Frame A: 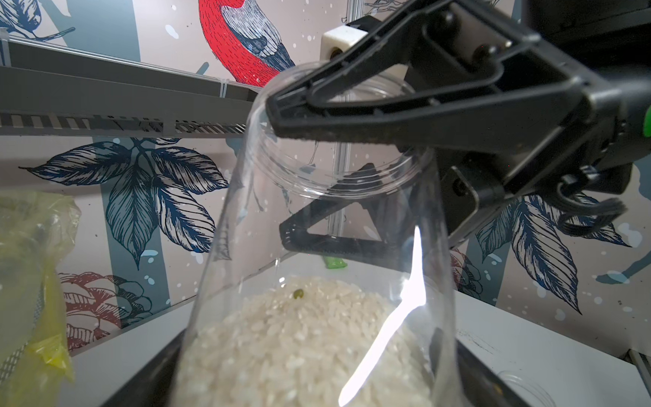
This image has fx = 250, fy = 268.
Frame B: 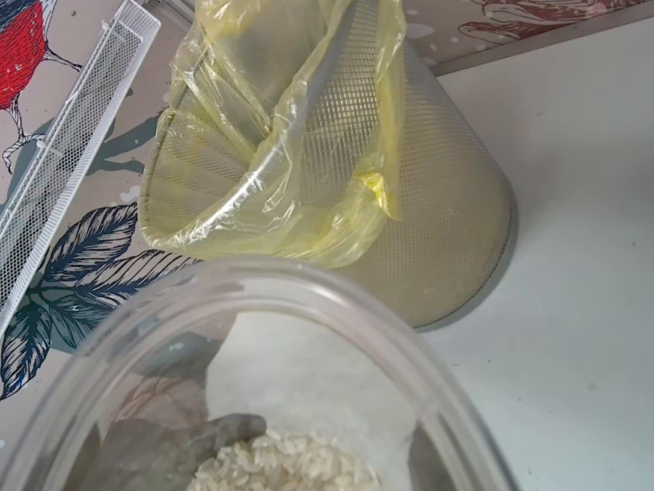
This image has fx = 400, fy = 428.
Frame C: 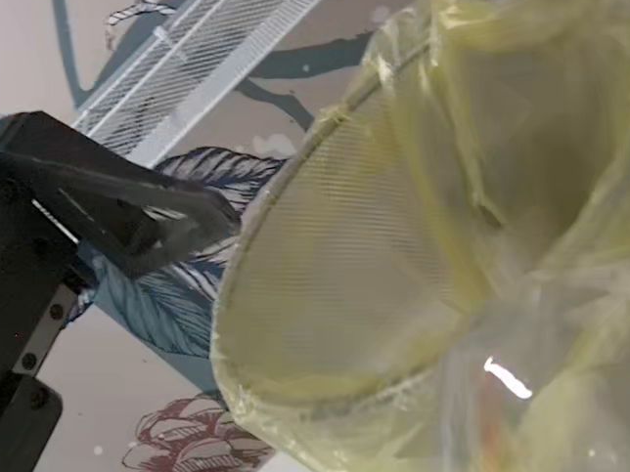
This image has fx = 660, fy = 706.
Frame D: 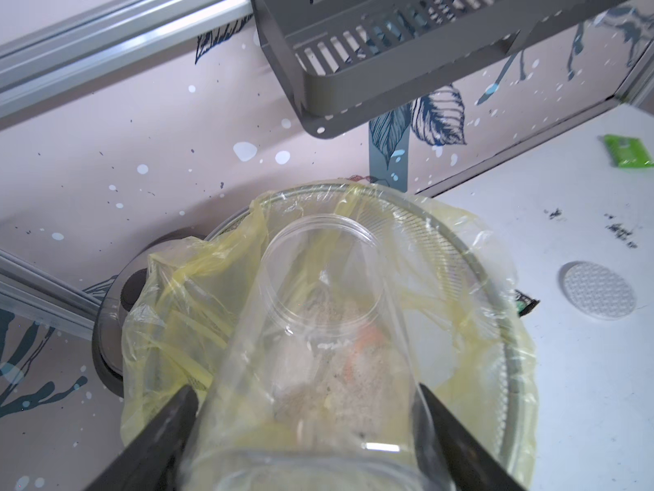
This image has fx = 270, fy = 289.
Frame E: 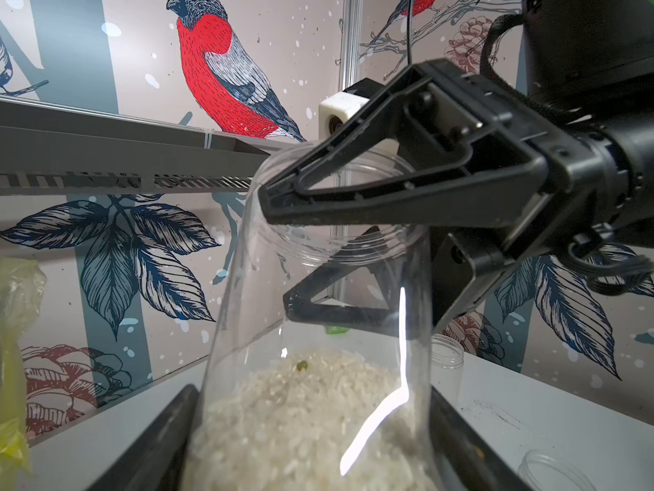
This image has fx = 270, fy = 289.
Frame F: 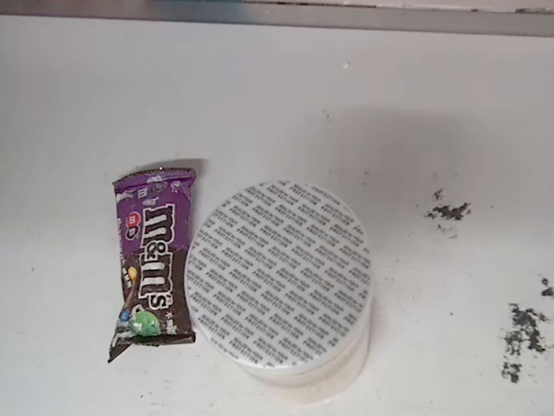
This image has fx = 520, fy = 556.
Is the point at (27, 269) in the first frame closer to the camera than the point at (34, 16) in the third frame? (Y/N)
Y
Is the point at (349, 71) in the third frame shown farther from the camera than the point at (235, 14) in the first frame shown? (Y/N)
Y
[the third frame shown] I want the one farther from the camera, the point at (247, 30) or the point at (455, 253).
The point at (247, 30)
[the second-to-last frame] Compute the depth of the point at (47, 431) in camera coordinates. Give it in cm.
39.3 centimeters
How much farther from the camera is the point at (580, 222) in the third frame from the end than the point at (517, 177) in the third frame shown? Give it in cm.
10.8 centimeters
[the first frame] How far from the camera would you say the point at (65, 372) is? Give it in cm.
15.3 centimeters
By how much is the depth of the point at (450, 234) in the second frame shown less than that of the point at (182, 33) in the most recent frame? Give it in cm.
8.9 centimeters
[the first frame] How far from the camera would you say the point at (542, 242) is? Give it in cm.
59.1 centimeters
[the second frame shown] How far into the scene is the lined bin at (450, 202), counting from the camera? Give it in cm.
35.7 centimeters
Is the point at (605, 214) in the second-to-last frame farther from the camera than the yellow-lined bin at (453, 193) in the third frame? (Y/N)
N
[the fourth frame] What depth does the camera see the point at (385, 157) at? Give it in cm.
52.8 centimeters
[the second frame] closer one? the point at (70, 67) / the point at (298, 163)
The point at (298, 163)
